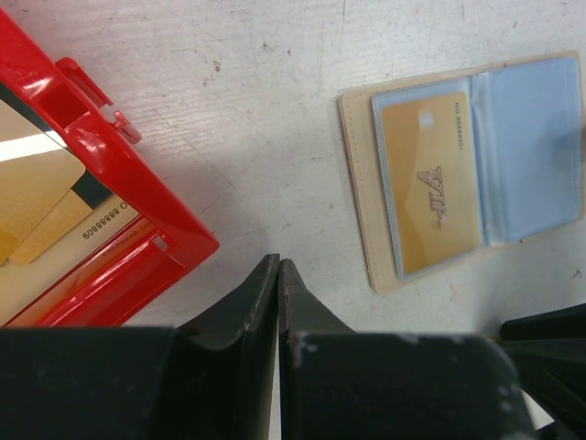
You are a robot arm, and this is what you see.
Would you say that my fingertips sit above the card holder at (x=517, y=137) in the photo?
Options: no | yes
no
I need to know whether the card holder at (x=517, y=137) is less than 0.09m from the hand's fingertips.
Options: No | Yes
No
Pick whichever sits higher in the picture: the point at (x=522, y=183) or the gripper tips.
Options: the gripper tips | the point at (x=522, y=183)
the point at (x=522, y=183)
